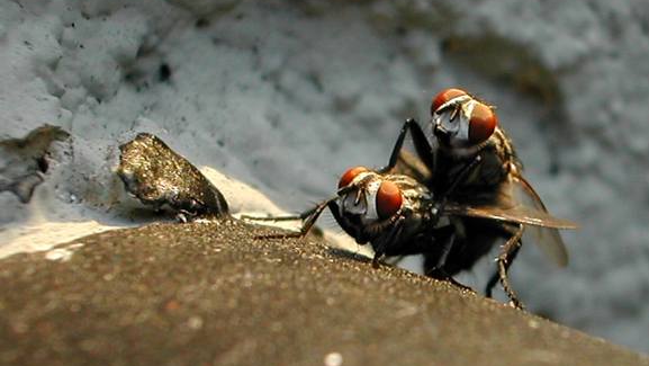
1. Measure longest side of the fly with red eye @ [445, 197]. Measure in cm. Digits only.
1.3
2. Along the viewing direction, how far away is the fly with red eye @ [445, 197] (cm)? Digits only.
7.1
